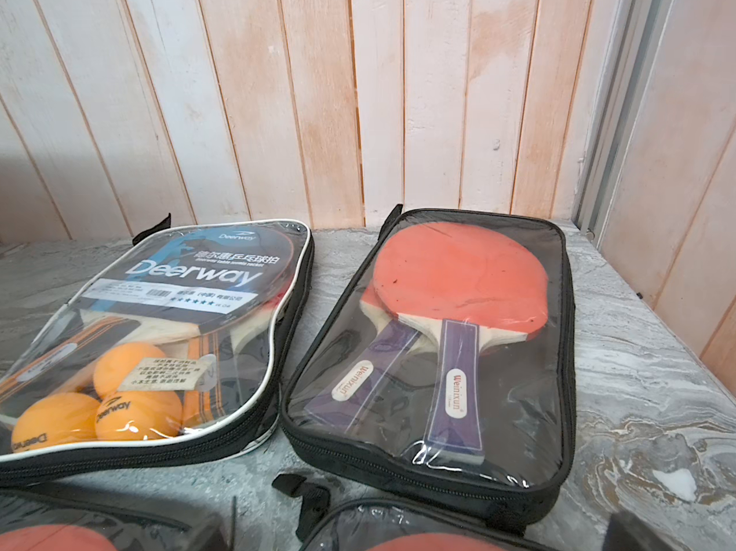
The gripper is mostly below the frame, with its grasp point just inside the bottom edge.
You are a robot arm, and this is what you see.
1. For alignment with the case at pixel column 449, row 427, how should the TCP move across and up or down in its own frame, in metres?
Right: 0.011 metres / down: 0.059 metres.
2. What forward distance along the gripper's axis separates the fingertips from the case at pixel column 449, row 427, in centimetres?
10.4 centimetres.
